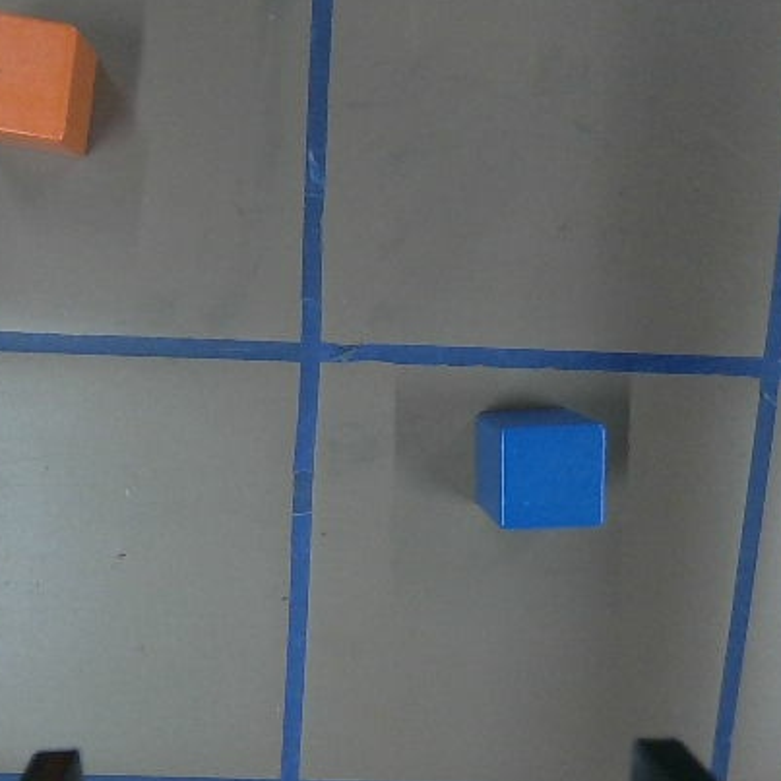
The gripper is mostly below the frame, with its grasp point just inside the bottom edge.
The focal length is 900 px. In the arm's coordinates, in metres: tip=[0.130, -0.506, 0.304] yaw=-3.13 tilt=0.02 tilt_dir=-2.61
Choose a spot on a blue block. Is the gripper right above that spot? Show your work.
Blue block: at (539, 466)
Spot straight below the gripper: (297, 494)
Offset right in the picture ≈ 0.109 m
Offset up in the picture ≈ 0.019 m
Picture right, in the arm's axes = (cos(yaw), sin(yaw)) = (cos(-3.13), sin(-3.13)) = (-1.000, -0.012)
Picture up, in the arm's axes = (-sin(yaw), cos(yaw)) = (0.012, -1.000)
Move = offset right × picture right + offset up × picture up = 0.109 × (-1.000, -0.012) + 0.019 × (0.012, -1.000) = (-0.109, -0.020) m
New position = tip + move = (0.130, -0.506) + (-0.109, -0.020) = (0.021, -0.526) m
Distance to move = √((-0.109)² + (-0.020)²) = 0.111 m
Lined up (within 0.02 m)? 0.111 ≥ 0.02, so no
